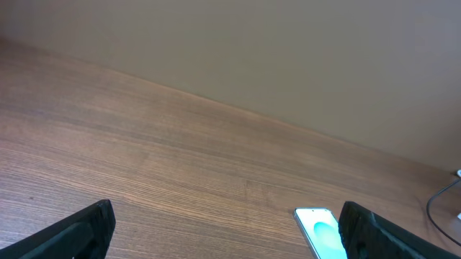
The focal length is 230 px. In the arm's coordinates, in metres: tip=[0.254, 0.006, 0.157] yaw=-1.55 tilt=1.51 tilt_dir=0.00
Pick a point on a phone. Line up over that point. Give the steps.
Phone: at (318, 223)
Going straight down, the gripper lands: below the image
Error right in the image ≈ 0.191 m
Error up in the image ≈ 0.167 m
Image right, in the arm's axes = (cos(yaw), sin(yaw)) = (cos(-1.55), sin(-1.55)) = (0.021, -1.000)
Image up, in the arm's axes = (-sin(yaw), cos(yaw)) = (1.000, 0.021)
Move = error right · image right + error up · image up = 0.191 · (0.021, -1.000) + 0.167 · (1.000, 0.021) = (0.171, -0.187) m
New position = tip + move = (0.254, 0.006) + (0.171, -0.187) = (0.425, -0.181) m
Length of the move = √(0.171² + (-0.187)²) = 0.253 m
Lined up already (within 0.02 m)? 0.253 ≥ 0.02, so no
